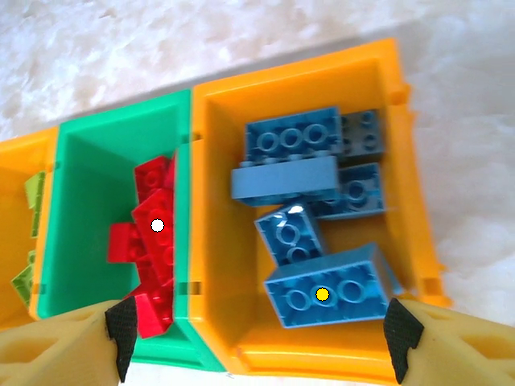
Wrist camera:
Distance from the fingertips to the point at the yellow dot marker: 90mm.
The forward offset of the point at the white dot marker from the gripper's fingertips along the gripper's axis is 128mm.
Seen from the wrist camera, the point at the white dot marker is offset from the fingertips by 72mm left.
